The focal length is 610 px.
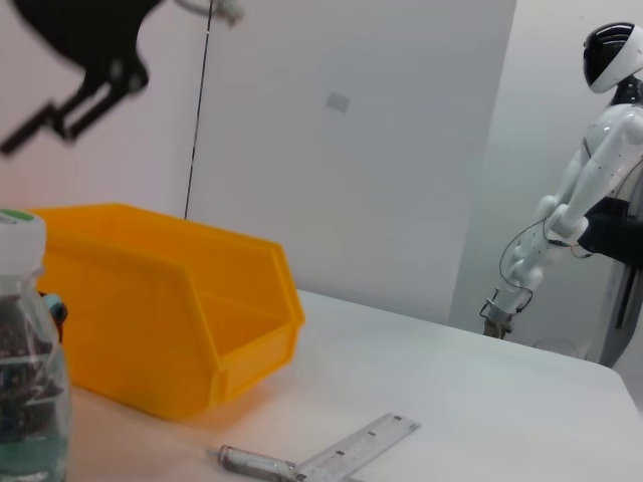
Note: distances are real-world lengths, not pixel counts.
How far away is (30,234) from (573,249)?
2152 mm

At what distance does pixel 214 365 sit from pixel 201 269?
16.0 centimetres

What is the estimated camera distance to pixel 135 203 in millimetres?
760

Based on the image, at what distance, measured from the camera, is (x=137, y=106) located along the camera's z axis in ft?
2.360

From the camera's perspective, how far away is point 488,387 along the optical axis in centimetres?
60.6

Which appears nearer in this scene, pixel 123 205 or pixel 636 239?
pixel 123 205

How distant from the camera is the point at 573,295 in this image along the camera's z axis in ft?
7.047

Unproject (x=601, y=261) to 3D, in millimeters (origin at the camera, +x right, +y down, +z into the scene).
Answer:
(973, 62, 2100)

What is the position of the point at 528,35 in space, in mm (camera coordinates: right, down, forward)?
(745, -725, 2152)

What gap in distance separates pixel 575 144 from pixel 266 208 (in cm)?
166.5

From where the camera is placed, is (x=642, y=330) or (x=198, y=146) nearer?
(x=198, y=146)

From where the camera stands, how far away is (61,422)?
0.771ft

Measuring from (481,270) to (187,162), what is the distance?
1672 millimetres

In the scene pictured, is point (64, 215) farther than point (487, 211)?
No

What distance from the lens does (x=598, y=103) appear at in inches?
84.00

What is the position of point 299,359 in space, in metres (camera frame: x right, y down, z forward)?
(-0.015, 0.114, 0.596)

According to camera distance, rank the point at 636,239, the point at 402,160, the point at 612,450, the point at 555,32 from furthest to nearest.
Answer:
the point at 555,32
the point at 636,239
the point at 402,160
the point at 612,450

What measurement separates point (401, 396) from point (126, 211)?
305 millimetres

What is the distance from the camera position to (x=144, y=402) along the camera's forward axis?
441 mm

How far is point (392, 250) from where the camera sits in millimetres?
828

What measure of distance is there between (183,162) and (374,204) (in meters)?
0.272

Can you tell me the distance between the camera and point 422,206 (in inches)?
31.91

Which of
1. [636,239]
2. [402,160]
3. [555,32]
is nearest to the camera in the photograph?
[402,160]
